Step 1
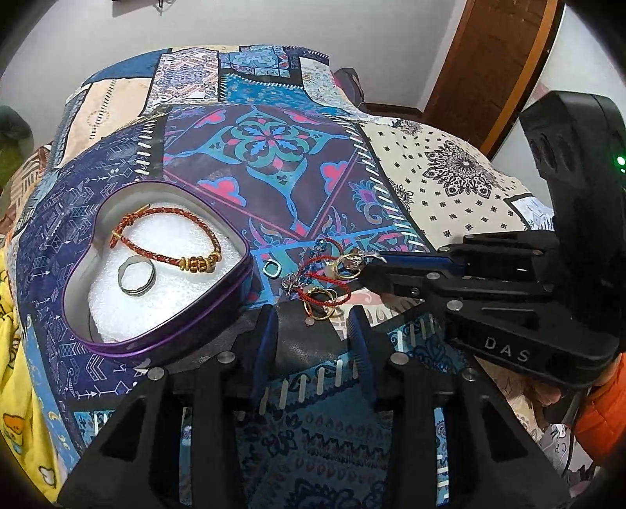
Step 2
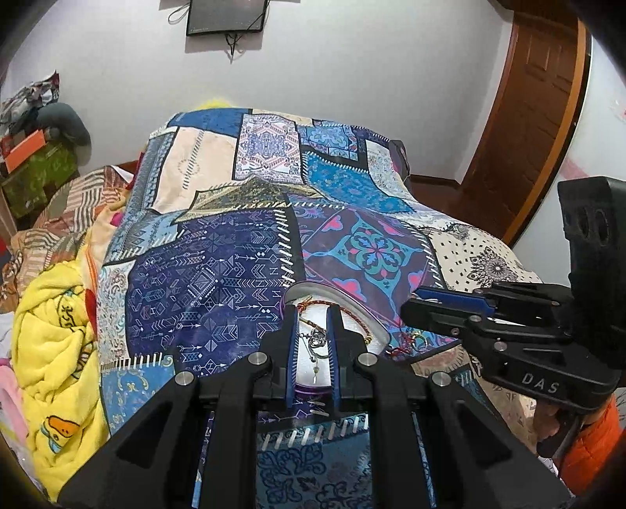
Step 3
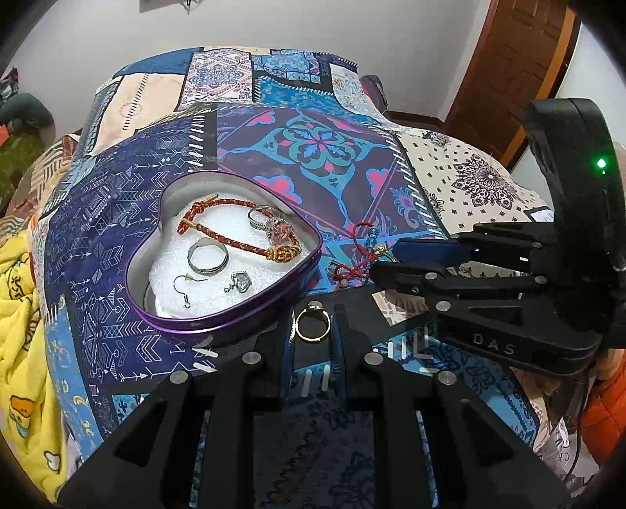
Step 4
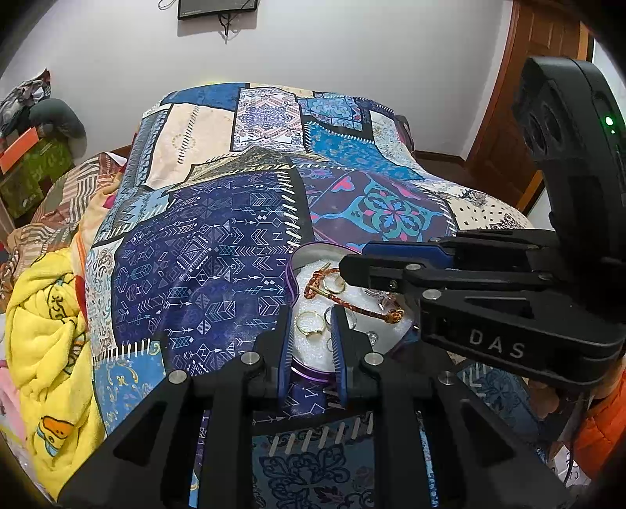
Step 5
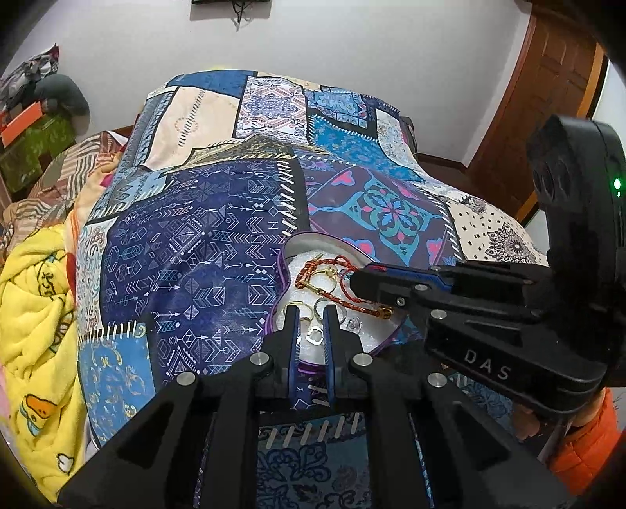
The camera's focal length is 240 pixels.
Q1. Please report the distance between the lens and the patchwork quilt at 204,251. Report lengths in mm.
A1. 175 mm.

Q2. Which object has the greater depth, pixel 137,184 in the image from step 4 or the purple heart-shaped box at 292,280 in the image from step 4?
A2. Pixel 137,184 in the image from step 4 is deeper.

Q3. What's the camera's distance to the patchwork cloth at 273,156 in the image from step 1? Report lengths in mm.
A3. That's 182 mm.

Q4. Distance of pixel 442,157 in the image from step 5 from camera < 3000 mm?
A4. Yes

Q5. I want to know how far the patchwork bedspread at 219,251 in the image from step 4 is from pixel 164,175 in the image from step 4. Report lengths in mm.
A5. Best guess: 280 mm.

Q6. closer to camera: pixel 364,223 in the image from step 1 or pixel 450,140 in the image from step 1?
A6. pixel 364,223 in the image from step 1

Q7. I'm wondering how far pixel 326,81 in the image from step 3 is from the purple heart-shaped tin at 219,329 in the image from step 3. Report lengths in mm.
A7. roughly 684 mm

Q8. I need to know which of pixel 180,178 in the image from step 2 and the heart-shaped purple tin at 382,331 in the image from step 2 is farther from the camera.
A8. Pixel 180,178 in the image from step 2 is farther.

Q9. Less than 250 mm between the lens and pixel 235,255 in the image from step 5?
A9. Yes

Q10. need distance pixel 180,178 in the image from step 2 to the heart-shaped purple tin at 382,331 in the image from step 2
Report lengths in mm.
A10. The distance is about 473 mm.

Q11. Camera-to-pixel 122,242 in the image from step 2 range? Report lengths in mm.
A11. About 268 mm.

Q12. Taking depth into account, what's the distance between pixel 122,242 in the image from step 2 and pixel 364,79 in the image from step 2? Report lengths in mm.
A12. Roughly 1514 mm.

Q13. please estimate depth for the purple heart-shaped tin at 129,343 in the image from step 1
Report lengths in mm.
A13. Around 68 mm.

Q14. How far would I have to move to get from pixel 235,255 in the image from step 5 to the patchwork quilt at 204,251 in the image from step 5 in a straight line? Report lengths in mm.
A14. Straight line: 26 mm.

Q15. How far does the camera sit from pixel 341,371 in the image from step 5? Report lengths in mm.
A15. Maybe 76 mm.

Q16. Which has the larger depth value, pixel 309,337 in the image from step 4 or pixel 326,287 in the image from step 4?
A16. Farther: pixel 326,287 in the image from step 4

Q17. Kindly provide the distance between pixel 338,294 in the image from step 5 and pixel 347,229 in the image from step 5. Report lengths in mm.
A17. The distance is about 86 mm.

